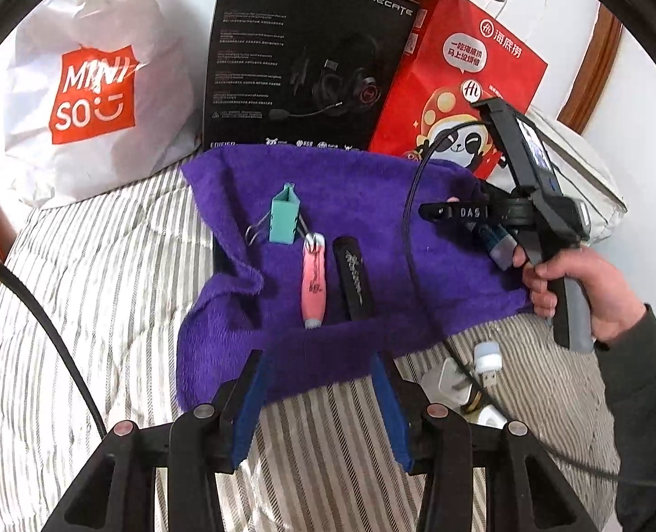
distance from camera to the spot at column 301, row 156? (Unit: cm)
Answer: 27.3 centimeters or so.
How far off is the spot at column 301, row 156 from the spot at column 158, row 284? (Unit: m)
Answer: They're about 0.185 meters apart.
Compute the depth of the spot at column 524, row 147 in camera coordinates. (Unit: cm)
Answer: Depth: 16.2 centimeters.
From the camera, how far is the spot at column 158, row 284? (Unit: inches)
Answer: About 7.0 inches from the camera.
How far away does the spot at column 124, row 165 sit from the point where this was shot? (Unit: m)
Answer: It's 0.208 meters away.
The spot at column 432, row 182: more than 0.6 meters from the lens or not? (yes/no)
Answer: no
